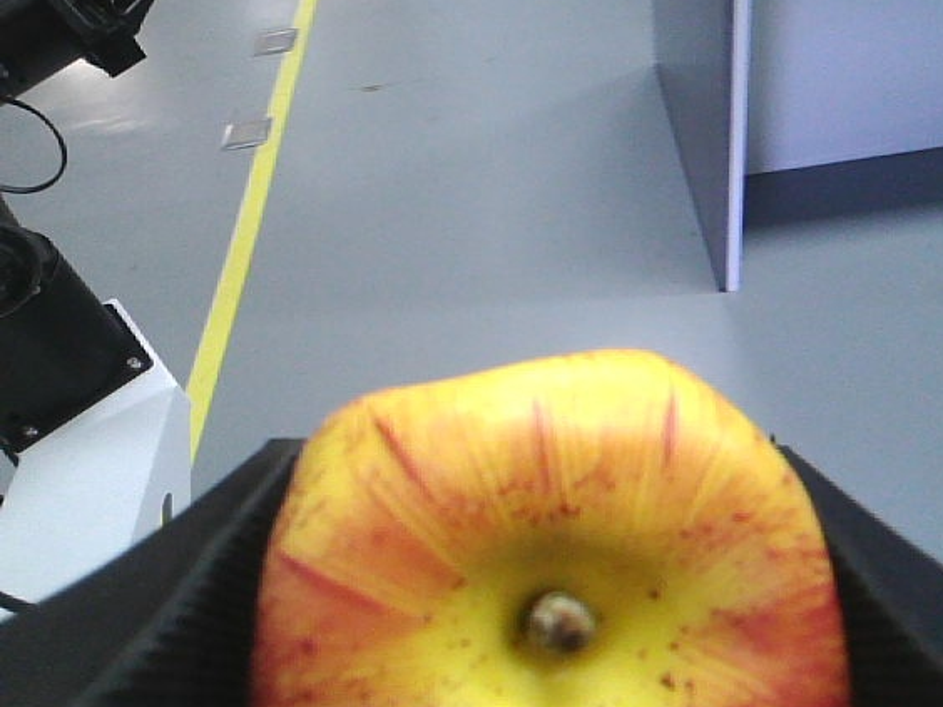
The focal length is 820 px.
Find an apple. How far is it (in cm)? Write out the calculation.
Position in the image: (552, 540)
Opposite edges: (273, 535), (821, 535)
Apparent size = 821 - 273 = 548 px
Real size ~ 5.9 cm
Distance from the camera = focal length * real size / apparent size = 820 * 5.9 / 548 = 8.8 cm
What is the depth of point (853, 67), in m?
1.59
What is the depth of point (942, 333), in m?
1.41
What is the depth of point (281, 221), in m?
1.89
